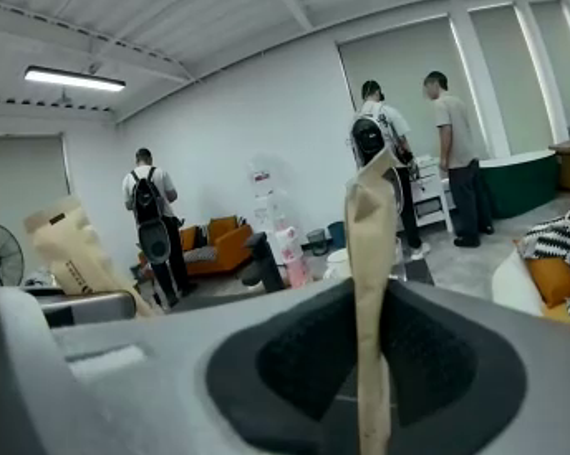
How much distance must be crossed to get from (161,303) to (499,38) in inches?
217.17

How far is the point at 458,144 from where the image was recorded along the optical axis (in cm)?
166.8

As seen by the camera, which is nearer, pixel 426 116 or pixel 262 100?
pixel 426 116

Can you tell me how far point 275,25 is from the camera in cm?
263.2

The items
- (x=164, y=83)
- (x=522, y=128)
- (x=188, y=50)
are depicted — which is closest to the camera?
(x=522, y=128)

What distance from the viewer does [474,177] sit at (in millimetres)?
1768

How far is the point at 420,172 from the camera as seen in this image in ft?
7.282

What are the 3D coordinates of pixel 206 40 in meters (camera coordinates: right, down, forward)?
(-1.167, -2.228, 2.711)

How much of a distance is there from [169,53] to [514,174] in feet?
14.324

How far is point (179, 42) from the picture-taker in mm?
2618

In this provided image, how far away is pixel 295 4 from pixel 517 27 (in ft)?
9.899

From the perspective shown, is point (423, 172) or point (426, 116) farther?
point (426, 116)

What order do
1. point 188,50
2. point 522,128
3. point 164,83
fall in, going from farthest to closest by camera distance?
1. point 164,83
2. point 188,50
3. point 522,128

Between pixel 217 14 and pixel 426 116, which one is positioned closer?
pixel 217 14

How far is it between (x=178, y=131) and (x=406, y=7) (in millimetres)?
3839

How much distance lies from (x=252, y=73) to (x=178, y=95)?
1365mm

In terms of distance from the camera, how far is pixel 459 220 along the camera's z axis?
189.6 cm

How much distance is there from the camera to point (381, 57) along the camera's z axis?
2526 mm

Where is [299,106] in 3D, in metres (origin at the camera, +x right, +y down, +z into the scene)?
(0.116, -1.546, 3.046)

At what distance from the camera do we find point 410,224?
214.2 centimetres

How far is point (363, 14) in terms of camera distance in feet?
7.200

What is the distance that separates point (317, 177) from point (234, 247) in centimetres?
139.1

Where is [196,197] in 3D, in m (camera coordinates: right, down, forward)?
(-1.368, -0.413, 4.010)
